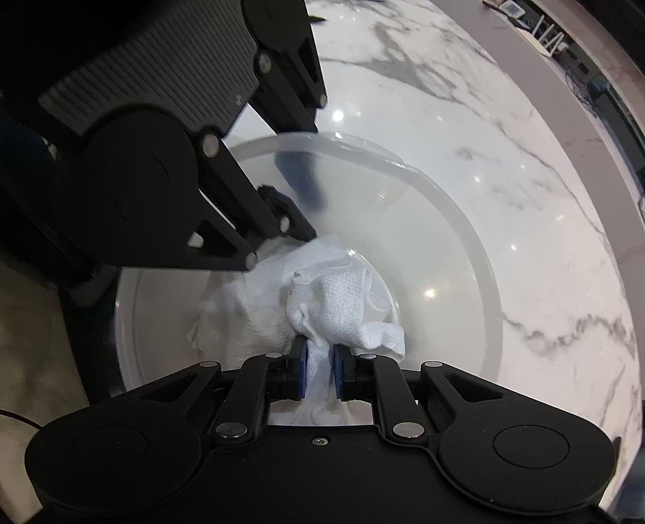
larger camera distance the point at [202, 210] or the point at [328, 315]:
the point at [328, 315]
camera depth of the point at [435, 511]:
3 cm
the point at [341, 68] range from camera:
22 cm
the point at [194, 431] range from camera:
5 cm
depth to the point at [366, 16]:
27 cm
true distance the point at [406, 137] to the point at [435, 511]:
23 cm
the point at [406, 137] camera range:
21 cm
